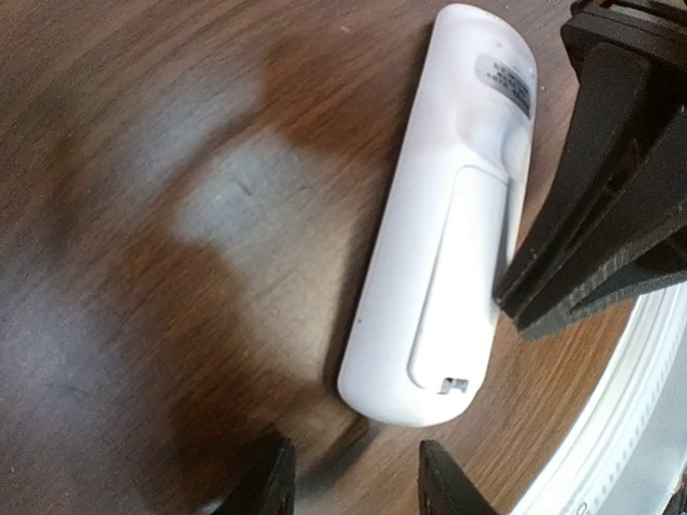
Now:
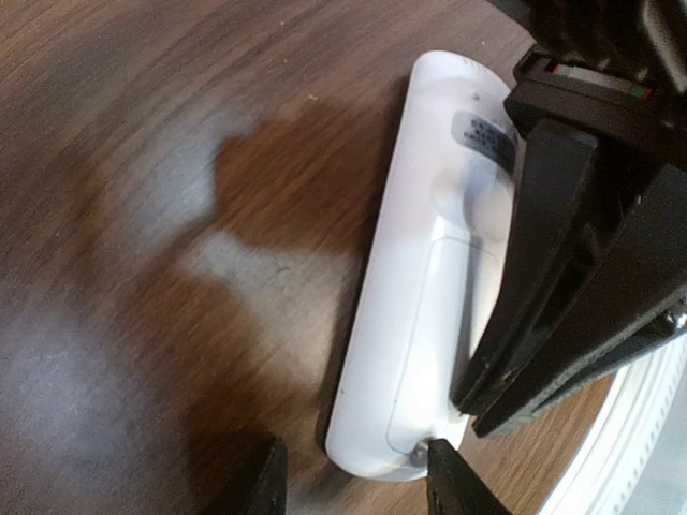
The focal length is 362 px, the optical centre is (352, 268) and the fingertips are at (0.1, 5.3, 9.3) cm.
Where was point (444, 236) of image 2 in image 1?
[469, 164]
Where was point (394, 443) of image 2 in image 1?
[417, 378]
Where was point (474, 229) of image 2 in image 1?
[496, 160]
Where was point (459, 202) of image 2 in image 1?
[483, 134]
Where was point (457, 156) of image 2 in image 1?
[481, 92]
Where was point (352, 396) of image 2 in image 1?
[371, 324]
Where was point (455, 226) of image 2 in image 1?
[479, 157]
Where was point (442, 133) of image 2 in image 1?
[467, 70]
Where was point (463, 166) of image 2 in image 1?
[486, 102]
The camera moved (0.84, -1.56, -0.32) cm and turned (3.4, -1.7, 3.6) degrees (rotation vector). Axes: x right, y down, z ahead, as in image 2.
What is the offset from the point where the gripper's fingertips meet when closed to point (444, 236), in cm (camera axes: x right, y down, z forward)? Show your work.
Match in image 1: (469, 164)
Lens distortion: too large to triangulate
Depth ≈ 9.6 cm
Right of the camera = (x − centre x) × depth ÷ focal length = (444 − 352) × 9.6 ÷ 362 = 2.4 cm
Down from the camera = (y − centre y) × depth ÷ focal length = (236 − 268) × 9.6 ÷ 362 = -0.8 cm
Offset = (right, down, depth) − fingertips = (2.4, -0.8, 9.6) − (0.1, 5.3, 9.3) = (2.3, -6.1, 0.3) cm
Between the fingers? no
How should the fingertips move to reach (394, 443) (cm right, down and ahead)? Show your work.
Match in image 1: (417, 378)
Lens distortion: too large to triangulate
Depth ≈ 8.8 cm
Right of the camera ≈ 1.1 cm
Down from the camera ≈ 4.7 cm
Offset = (right, down, depth) − fingertips = (1.1, 4.7, 8.8) − (0.1, 5.3, 9.3) = (1.0, -0.6, -0.5) cm
Between the fingers? yes
